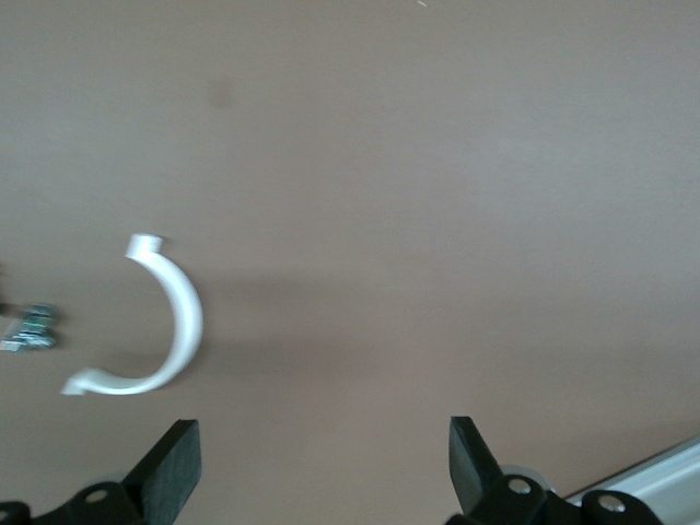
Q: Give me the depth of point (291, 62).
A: 41.9 cm
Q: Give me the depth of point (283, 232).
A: 44.2 cm
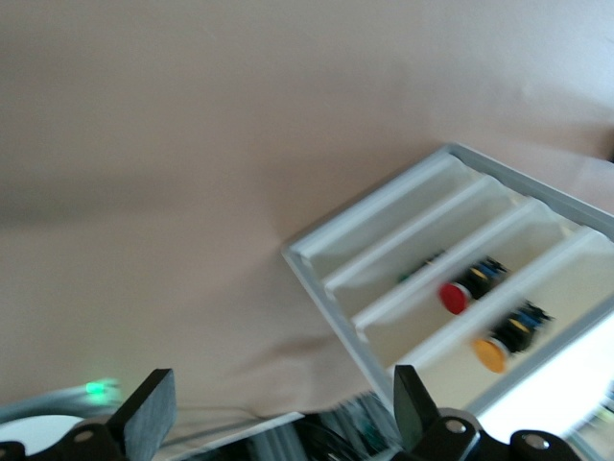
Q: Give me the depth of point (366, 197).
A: 50.2 cm
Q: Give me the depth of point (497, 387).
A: 32.1 cm
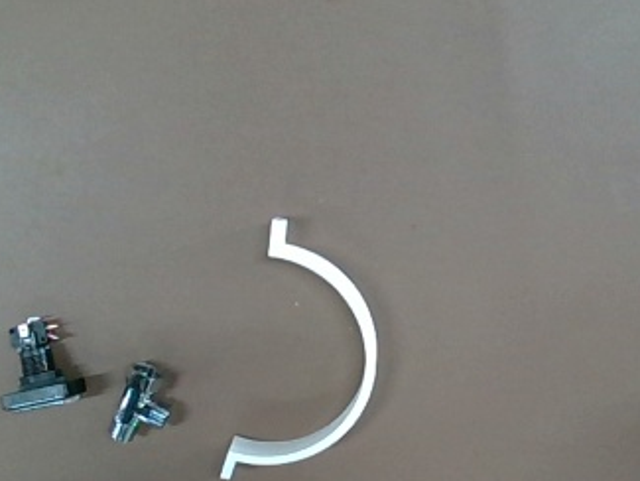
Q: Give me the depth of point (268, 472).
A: 56.2 cm
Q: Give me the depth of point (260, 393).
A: 55.6 cm
